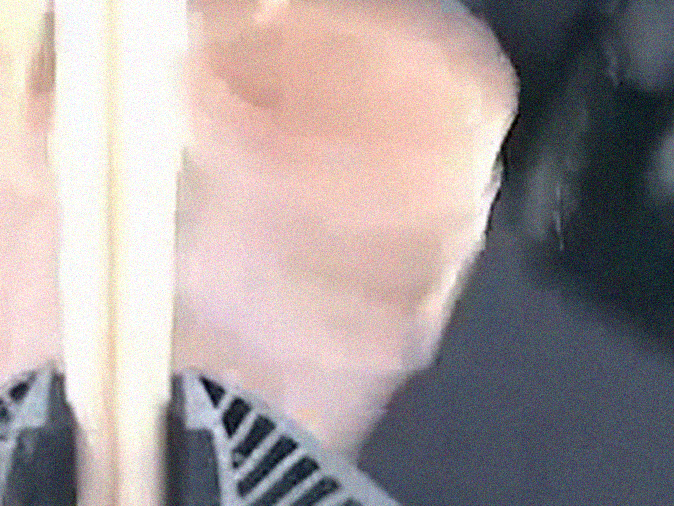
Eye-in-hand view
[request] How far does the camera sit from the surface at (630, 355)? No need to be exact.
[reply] I'd say 49 centimeters.
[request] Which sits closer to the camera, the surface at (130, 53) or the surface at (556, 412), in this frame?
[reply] Pretty sure it's the surface at (130, 53).
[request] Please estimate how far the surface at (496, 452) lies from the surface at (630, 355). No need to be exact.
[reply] Just about 9 centimeters.
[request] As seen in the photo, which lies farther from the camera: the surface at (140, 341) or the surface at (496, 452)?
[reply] The surface at (496, 452) is further.
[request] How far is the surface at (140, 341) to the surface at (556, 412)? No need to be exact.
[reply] Straight line: 35 centimeters.
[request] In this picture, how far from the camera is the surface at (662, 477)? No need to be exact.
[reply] Around 45 centimeters.
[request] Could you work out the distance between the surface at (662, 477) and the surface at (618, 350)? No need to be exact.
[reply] About 6 centimeters, straight-line.
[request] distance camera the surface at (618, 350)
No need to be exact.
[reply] The depth is 49 centimeters.
